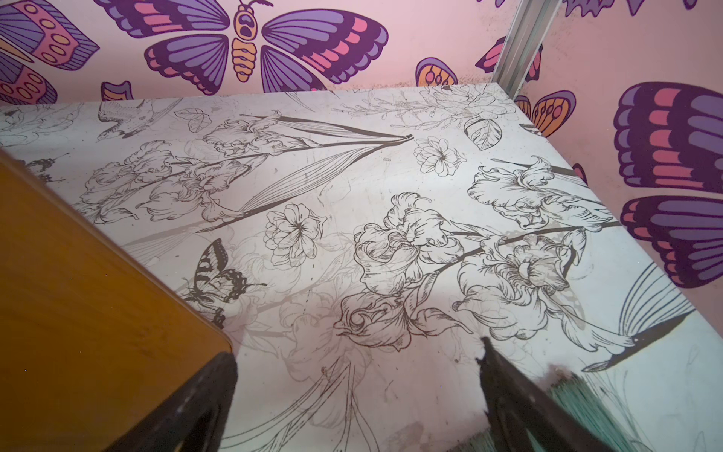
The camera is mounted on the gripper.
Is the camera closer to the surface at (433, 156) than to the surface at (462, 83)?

yep

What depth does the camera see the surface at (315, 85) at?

41.1cm

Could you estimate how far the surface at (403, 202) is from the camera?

24.8cm

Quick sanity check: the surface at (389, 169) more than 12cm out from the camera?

yep

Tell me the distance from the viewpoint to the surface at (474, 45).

39.2cm

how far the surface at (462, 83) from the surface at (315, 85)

24.7cm

